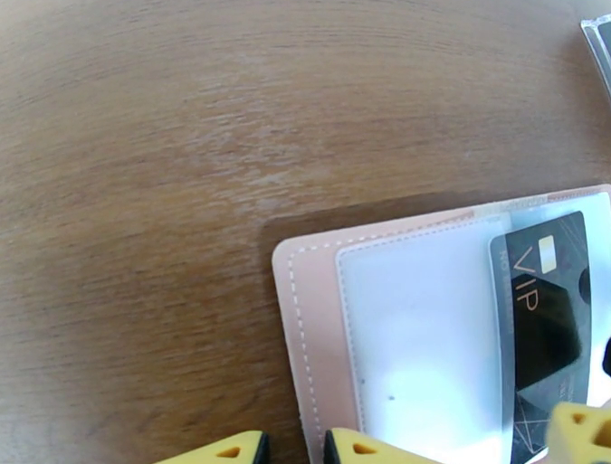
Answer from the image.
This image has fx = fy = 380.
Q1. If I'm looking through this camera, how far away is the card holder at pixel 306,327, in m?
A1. Estimated at 0.088 m.

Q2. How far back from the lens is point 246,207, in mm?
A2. About 88 mm.

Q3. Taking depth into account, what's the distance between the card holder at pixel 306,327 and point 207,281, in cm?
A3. My estimate is 2.5 cm.

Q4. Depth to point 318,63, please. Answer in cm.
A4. 9.5 cm, roughly.

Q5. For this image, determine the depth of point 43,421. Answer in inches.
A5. The camera is 2.8 in from point 43,421.

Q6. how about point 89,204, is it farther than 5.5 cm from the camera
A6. yes

